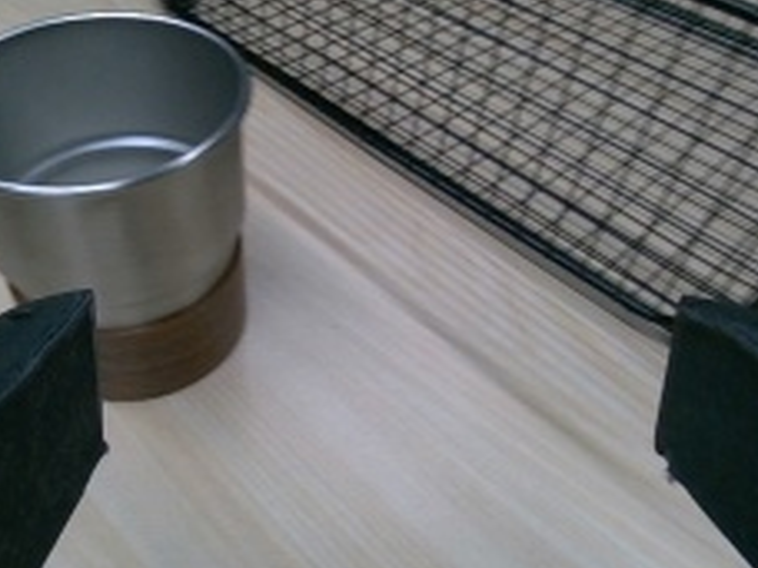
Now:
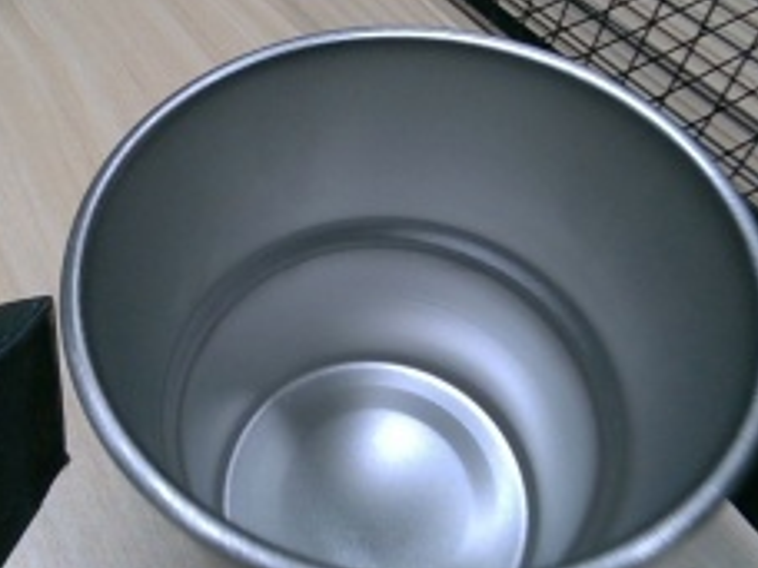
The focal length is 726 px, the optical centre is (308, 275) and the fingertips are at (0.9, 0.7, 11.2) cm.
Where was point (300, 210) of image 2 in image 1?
[63, 122]
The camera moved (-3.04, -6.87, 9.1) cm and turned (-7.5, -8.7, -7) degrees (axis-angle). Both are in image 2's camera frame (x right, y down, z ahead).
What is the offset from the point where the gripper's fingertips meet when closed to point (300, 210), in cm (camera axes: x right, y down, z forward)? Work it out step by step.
In image 1: (63, 122)
Lens distortion: small
Corrected for the turn = (63, 122) rotated by (7.5, 8.7, 7) degrees = (200, 5)
Parallax in y = 5 - 210 = -205 px
Pixels from centre = 5 - 275 = -270 px
Depth = (focal length × move down - pixels from centre × move ahead) / parallax = (726 × (-6.87) - (-270) × 9.1) / (-205) = (-4987.62 - (-2457)) / (-205) = -2530.62 / (-205) = 12.3 cm
Right of the camera = (x - centre x) × depth / focal length = (300 - 308) × 12.3 / 726 = -0.1 cm
Down from the camera = (y - centre y) × depth / focal length = (210 - 275) × 12.3 / 726 = -1.1 cm
From the fingertips = (right, down, depth) - fingertips = (-0.1, -1.1, 12.3) - (0.9, 0.7, 11.2) = (-1.0, -1.8, 1.1) cm
Is that point where the fingertips would close? no
